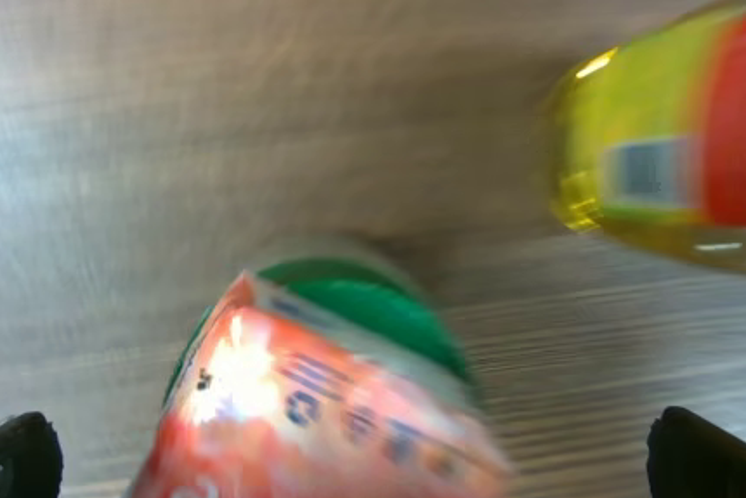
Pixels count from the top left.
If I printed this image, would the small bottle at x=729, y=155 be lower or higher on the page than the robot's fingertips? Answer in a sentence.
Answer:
The small bottle at x=729, y=155 is higher in the image.
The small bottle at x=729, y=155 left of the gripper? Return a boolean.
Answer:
False
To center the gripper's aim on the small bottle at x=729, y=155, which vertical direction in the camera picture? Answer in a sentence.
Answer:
Nudge it up.
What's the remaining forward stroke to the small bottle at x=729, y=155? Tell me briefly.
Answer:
About 3.2 cm.
